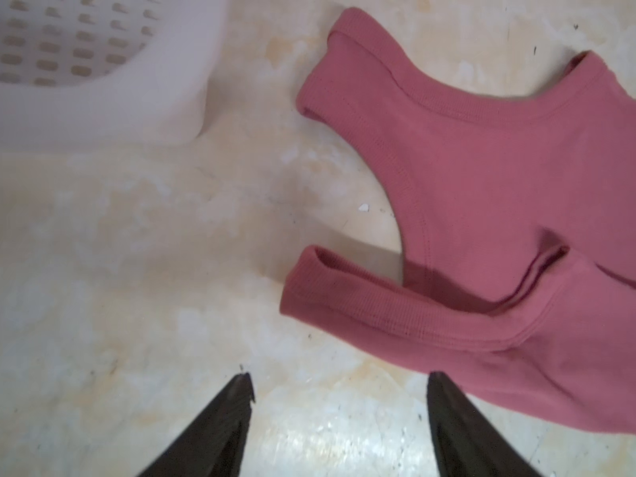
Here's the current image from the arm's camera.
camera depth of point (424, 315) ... 14 centimetres
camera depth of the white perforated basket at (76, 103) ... 6 centimetres
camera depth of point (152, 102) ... 6 centimetres
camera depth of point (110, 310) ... 16 centimetres
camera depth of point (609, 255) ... 19 centimetres
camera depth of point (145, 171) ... 17 centimetres
